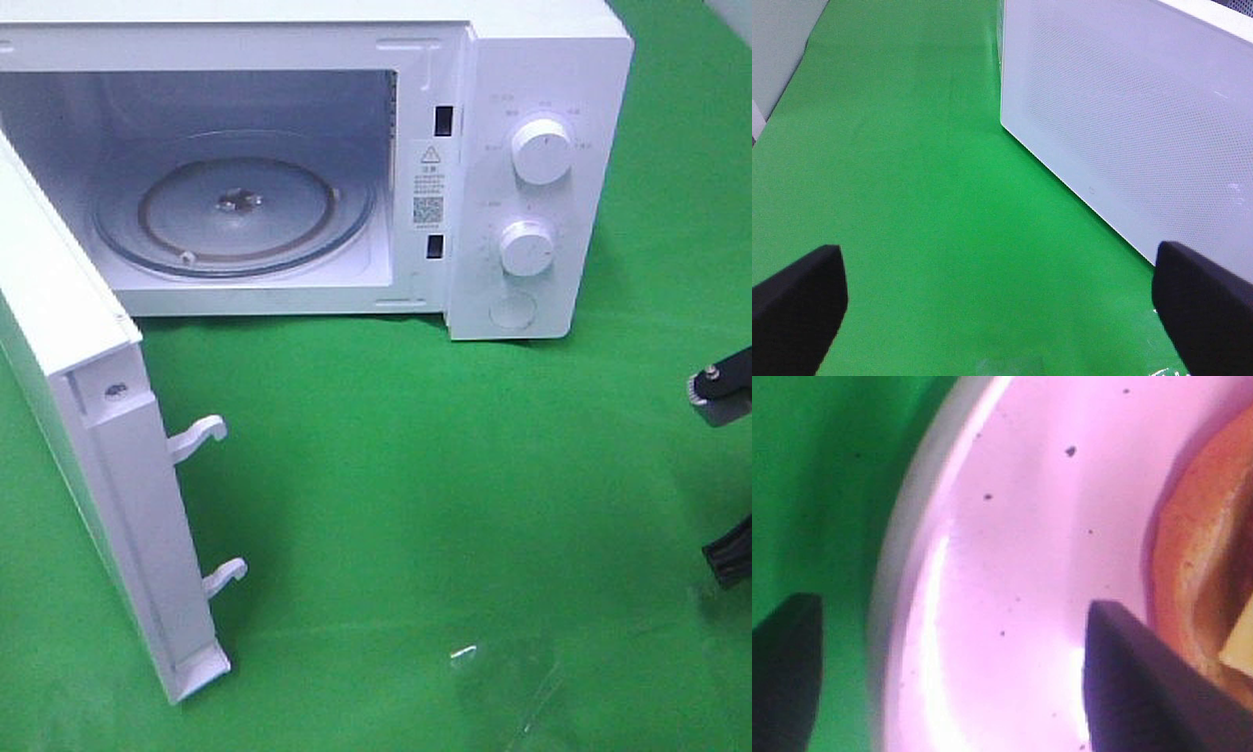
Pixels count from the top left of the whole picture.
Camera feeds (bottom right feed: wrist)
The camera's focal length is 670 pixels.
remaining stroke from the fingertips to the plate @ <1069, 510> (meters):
0.046
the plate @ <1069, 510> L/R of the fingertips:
right
